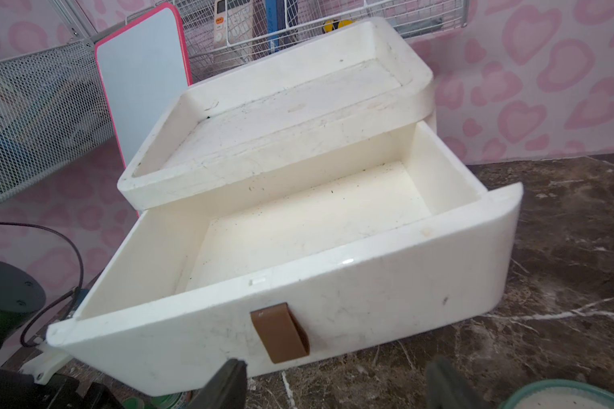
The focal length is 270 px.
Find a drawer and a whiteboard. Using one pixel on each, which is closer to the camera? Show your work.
Drawer: pixel (223, 257), depth ≈ 26.0 cm
Whiteboard: pixel (143, 62), depth ≈ 41.8 cm
Depths: 26.0 < 41.8
Answer: drawer
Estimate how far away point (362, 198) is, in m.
0.26
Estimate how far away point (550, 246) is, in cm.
35.2
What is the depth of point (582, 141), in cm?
47.4
